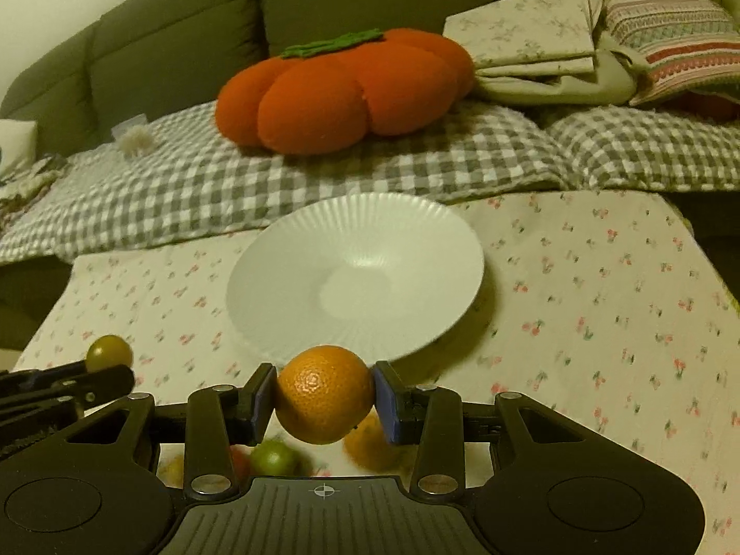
What depth would a depth sensor at the camera report for the orange pumpkin cushion seen at <395, 81> (cm)?
=> roughly 37.8cm
What's the minimum gripper opening that fits around the large orange seen at <326, 386> (cm)?
=> roughly 3.5cm
please estimate depth for the white plate seen at <369, 273>
I need it in cm.
=> roughly 35.1cm
Estimate, in the real 3D scene, the distance from the white plate seen at <369, 273> to the orange pumpkin cushion seen at <395, 81>. I need it in cm.
=> roughly 21.4cm
